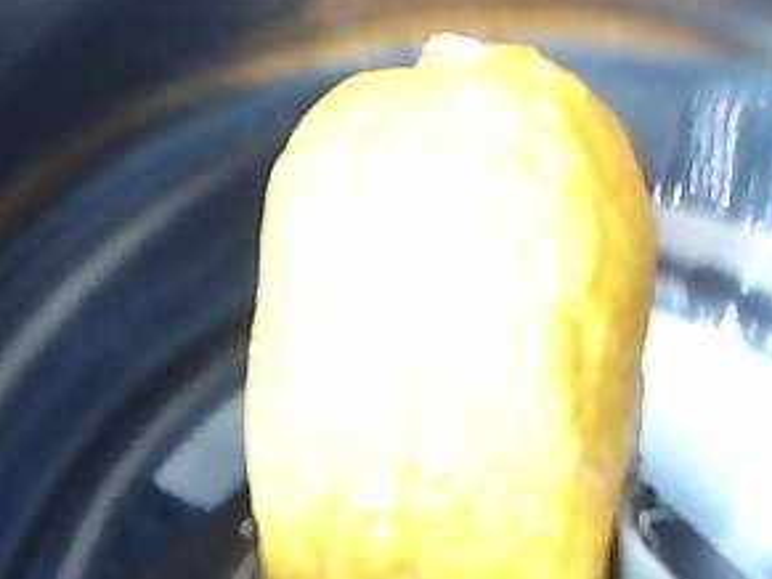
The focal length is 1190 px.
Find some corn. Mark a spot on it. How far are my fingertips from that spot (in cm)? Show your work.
Where the fingertips would meet: pixel (441, 508), depth: about 13.4 cm
Corn: pixel (449, 495), depth: about 10.0 cm
Ahead = object depth - fingertip depth = 10.0 - 13.4 = -3.4 cm
Right of the fingertips: about 0.1 cm
Down from the fingertips: about -0.8 cm
Distance = sqrt(ahead^2 + right^2 + down^2) = sqrt((-3.4)^2 + 0.1^2 + (-0.8)^2) = 3.5 cm
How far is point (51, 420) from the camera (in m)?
0.141
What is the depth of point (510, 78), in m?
0.110
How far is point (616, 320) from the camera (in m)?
0.106
